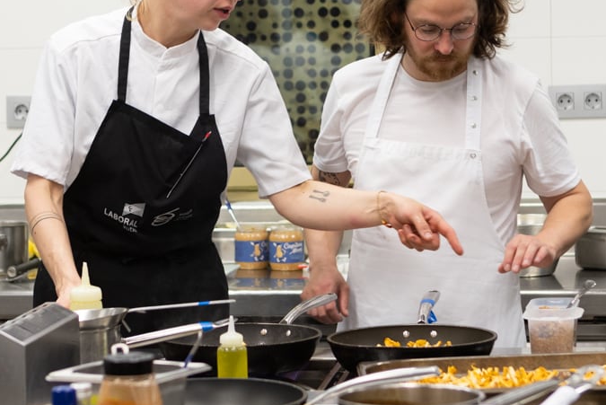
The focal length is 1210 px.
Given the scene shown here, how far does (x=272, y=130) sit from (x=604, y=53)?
4.88ft

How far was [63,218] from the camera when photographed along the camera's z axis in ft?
8.42

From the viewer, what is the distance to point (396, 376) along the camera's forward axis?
1.71 m

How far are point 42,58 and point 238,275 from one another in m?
1.18

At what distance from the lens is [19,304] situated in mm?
3268

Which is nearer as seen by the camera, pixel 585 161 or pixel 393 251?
pixel 393 251

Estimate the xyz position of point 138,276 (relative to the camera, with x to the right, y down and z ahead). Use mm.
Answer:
(-358, 160, 2654)

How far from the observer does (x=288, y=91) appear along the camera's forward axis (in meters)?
3.97

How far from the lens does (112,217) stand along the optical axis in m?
2.61

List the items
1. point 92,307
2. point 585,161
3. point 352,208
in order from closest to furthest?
point 92,307 → point 352,208 → point 585,161

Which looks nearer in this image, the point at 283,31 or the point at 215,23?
the point at 215,23

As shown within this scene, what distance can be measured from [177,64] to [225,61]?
0.39 ft

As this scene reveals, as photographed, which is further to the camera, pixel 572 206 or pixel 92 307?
pixel 572 206

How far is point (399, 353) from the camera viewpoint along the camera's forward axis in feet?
6.47

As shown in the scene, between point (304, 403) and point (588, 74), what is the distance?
2.26 m

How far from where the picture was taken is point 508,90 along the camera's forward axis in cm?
259

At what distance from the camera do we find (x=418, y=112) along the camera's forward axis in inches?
103

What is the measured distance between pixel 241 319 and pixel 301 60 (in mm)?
1060

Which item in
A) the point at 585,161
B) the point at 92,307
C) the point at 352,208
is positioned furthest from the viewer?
the point at 585,161

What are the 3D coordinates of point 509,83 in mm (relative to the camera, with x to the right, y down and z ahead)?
(445, -257, 2598)

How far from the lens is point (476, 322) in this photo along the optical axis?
8.41 feet

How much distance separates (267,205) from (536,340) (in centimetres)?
182

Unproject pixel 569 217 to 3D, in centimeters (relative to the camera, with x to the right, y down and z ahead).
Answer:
(57, 3, 260)
